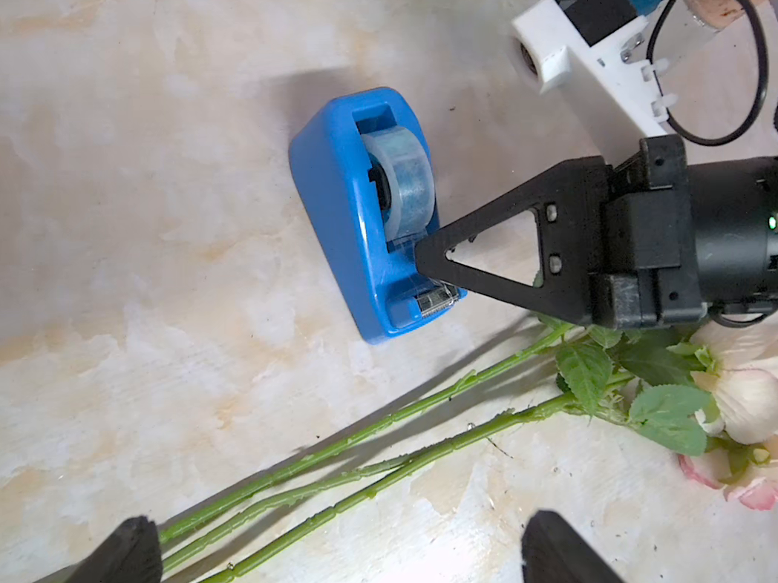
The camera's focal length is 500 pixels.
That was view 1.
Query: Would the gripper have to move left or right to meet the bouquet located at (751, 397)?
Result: Right.
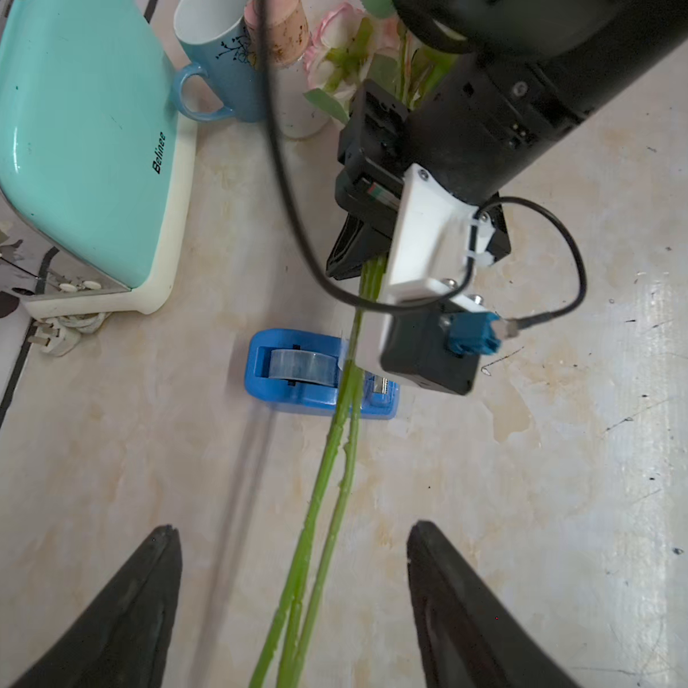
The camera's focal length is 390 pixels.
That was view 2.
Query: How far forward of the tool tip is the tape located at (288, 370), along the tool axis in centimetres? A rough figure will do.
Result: Approx. 17 cm.
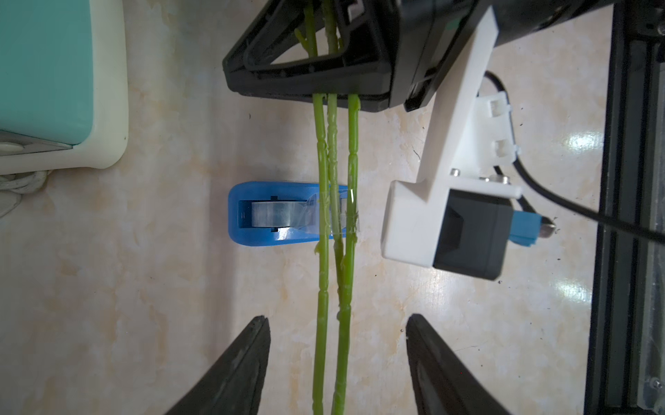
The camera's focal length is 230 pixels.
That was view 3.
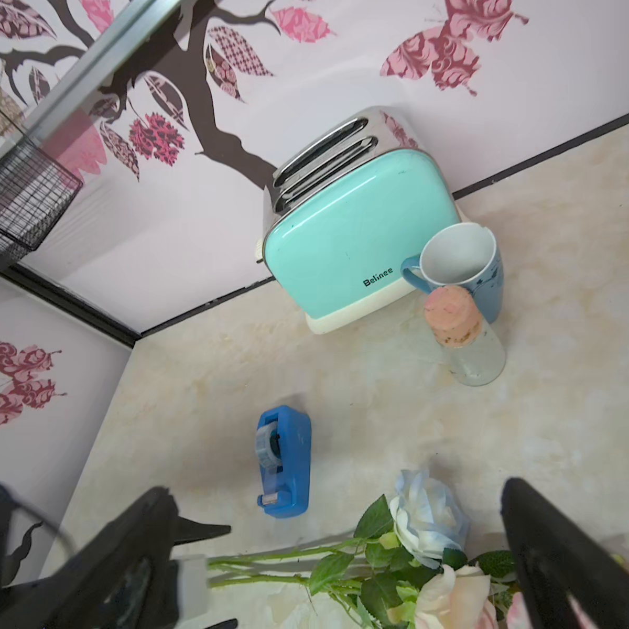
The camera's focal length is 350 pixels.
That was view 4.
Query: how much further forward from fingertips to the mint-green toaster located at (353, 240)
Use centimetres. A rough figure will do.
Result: Approx. 37 cm.
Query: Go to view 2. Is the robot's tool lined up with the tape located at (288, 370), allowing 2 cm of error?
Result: No.
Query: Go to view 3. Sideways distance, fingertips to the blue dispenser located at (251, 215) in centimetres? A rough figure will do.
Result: 7 cm left.
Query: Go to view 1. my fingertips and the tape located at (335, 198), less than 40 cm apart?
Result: Yes.
